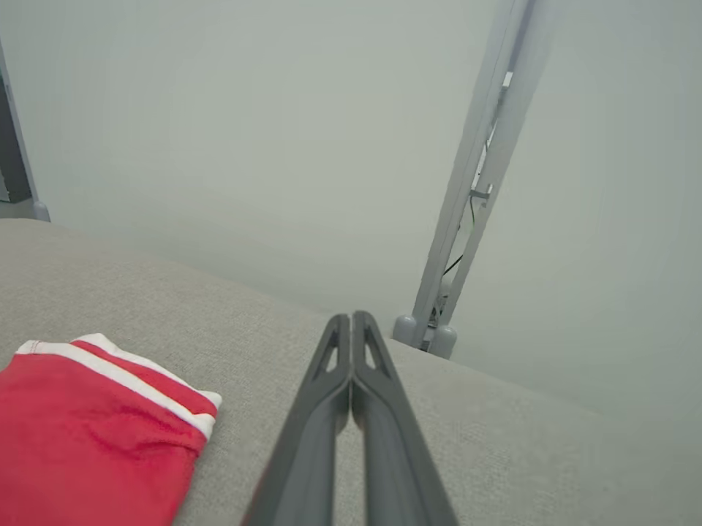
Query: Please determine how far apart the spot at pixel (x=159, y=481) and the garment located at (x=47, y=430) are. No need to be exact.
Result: 71 millimeters
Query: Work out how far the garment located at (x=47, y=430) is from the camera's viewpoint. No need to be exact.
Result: 192 millimeters
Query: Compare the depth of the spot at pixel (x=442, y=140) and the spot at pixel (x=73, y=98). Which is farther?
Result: the spot at pixel (x=73, y=98)
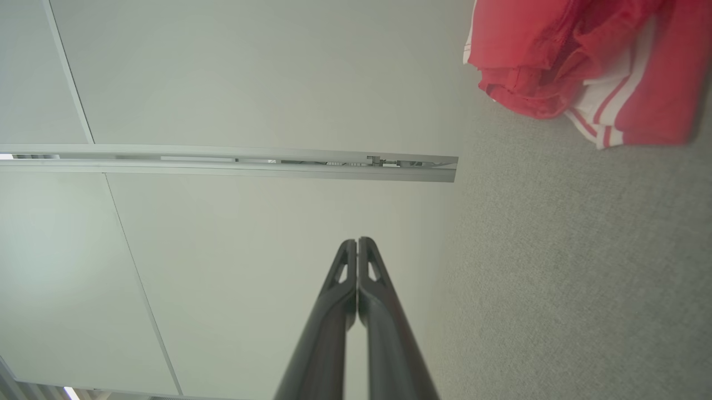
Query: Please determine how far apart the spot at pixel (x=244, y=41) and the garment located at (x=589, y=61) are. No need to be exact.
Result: 721 millimeters
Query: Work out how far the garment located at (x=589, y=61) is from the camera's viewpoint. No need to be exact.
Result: 147 millimeters
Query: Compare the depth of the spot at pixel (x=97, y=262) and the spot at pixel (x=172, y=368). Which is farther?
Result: the spot at pixel (x=172, y=368)
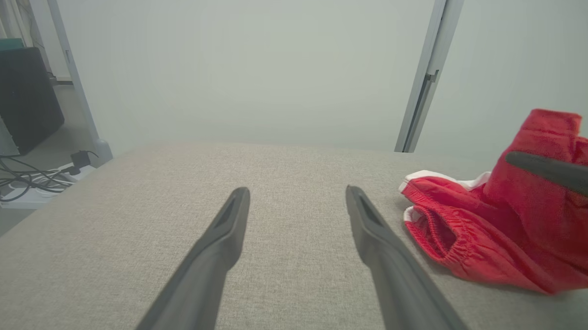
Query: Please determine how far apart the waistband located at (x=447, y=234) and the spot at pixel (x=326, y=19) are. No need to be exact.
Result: 608 millimeters
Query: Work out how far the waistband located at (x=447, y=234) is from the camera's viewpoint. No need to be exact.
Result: 234 millimeters
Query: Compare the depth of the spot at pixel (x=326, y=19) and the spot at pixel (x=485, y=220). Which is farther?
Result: the spot at pixel (x=326, y=19)
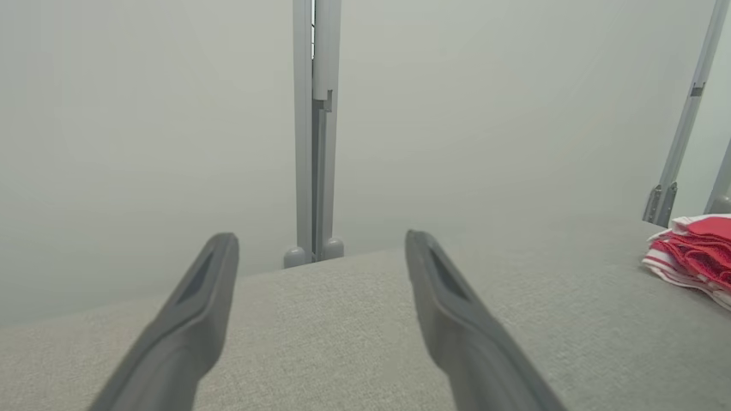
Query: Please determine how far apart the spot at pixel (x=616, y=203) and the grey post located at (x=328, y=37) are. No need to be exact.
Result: 895 millimeters
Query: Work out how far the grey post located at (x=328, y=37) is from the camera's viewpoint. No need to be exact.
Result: 641 millimeters
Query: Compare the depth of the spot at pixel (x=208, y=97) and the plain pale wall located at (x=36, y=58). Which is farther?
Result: the spot at pixel (x=208, y=97)
